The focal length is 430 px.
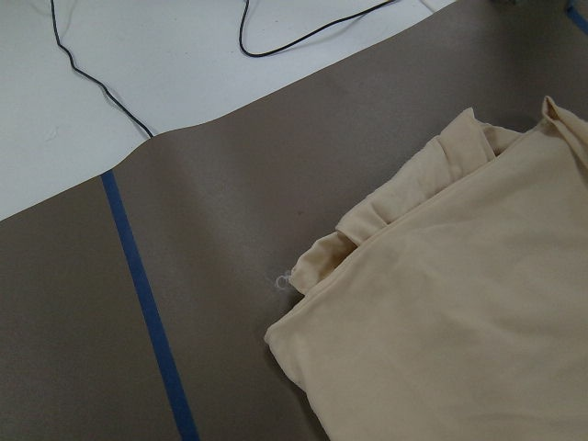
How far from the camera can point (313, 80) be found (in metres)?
0.362

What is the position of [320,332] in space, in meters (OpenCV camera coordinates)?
(0.016, 0.066, 0.260)

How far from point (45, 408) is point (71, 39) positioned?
546 millimetres

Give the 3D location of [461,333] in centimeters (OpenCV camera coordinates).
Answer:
(9.8, 6.4, 25.0)

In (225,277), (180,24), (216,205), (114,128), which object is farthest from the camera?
(180,24)

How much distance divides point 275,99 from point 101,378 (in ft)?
0.803

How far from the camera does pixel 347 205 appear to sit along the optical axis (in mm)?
303

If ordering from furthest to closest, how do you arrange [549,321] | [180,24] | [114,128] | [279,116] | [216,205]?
[180,24]
[114,128]
[279,116]
[216,205]
[549,321]

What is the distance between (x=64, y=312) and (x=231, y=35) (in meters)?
0.421

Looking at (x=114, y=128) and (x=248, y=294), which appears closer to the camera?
(x=248, y=294)

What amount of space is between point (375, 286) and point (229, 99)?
0.333 metres

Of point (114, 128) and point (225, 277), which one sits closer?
point (225, 277)

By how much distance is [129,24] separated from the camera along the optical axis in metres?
0.612

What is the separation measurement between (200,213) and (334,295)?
118 mm

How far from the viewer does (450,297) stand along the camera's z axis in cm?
26.2

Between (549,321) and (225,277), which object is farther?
(225,277)

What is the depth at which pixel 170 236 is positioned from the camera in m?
0.311

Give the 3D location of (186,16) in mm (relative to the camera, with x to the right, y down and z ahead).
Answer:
(-152, -291, 600)

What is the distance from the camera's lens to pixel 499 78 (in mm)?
335

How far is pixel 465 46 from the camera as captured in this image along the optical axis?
355mm

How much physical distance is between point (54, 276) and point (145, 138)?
24.1cm

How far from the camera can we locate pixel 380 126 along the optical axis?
0.330 m

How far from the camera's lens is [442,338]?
25.0cm
